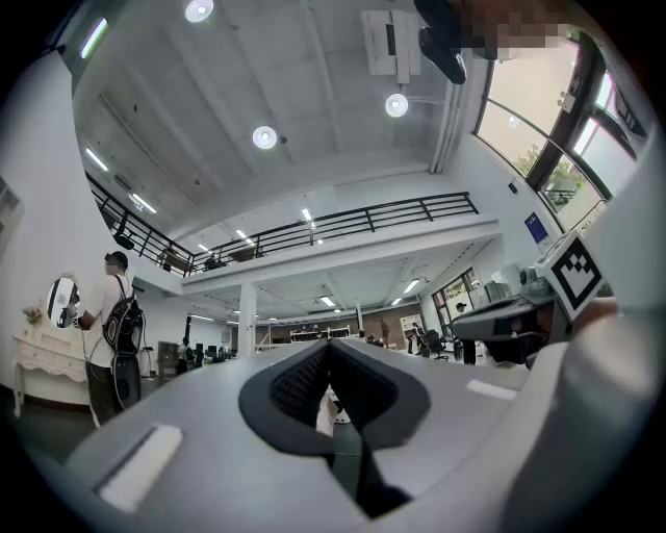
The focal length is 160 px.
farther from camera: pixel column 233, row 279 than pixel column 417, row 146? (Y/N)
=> N
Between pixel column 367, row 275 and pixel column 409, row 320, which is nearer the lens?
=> Pixel column 367, row 275
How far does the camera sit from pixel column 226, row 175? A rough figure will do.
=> 15ft
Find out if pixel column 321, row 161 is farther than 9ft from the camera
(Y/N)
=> Y
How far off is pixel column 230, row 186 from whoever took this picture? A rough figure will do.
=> 16ft
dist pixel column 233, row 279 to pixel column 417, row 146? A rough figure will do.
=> 22ft
